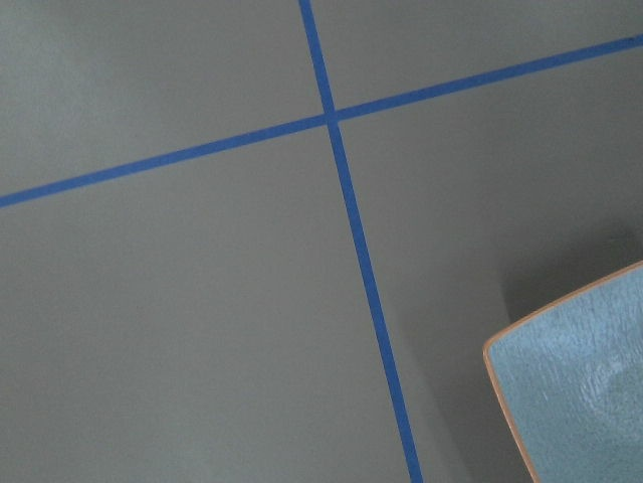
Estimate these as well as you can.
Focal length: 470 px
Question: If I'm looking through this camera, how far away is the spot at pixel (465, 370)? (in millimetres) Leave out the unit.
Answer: 400

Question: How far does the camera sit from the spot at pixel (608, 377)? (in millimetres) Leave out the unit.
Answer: 360

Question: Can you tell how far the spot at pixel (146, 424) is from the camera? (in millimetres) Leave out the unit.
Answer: 416

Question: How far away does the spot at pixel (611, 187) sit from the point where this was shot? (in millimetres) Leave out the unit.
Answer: 398

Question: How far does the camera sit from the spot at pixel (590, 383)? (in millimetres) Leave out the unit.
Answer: 359

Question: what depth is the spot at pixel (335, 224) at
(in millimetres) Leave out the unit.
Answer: 413

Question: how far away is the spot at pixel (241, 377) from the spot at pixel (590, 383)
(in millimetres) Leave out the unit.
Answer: 283

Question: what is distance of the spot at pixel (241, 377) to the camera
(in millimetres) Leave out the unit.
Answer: 412

